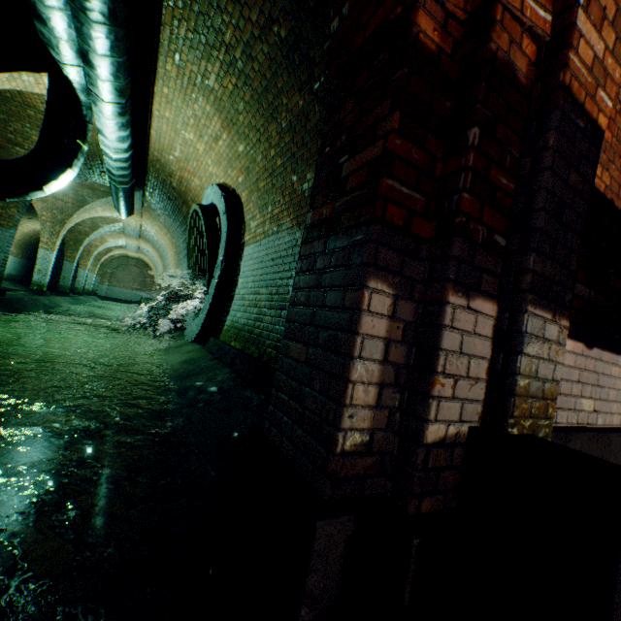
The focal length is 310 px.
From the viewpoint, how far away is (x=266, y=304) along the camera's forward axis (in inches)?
157

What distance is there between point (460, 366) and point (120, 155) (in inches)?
295

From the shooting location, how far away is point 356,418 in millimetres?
1232

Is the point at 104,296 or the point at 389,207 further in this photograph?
the point at 104,296

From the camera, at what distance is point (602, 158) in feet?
6.92

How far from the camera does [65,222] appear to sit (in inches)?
491

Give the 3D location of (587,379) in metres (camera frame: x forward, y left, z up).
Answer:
(2.14, -1.91, -0.48)

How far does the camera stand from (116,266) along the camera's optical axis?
99.7 ft

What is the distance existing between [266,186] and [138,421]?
11.5 feet

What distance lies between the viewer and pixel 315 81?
10.4 feet

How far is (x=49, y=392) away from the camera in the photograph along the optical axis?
132 inches

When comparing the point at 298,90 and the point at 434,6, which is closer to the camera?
the point at 434,6

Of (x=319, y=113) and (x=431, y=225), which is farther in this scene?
(x=319, y=113)

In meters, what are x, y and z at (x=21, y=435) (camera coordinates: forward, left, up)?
(2.36, 2.20, -0.95)

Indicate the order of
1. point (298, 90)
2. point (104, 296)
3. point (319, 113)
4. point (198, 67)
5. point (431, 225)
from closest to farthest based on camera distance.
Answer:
point (431, 225)
point (319, 113)
point (298, 90)
point (198, 67)
point (104, 296)

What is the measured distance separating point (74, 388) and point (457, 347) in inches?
165

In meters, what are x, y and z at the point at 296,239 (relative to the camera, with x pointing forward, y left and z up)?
(3.54, 0.16, 0.81)

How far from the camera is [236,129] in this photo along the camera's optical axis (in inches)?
196

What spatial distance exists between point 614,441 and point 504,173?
7.00 feet

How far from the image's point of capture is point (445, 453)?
127 centimetres

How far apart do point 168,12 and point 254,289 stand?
3695mm

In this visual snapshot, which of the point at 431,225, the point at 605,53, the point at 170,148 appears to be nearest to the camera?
the point at 431,225

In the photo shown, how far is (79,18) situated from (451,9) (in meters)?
3.98
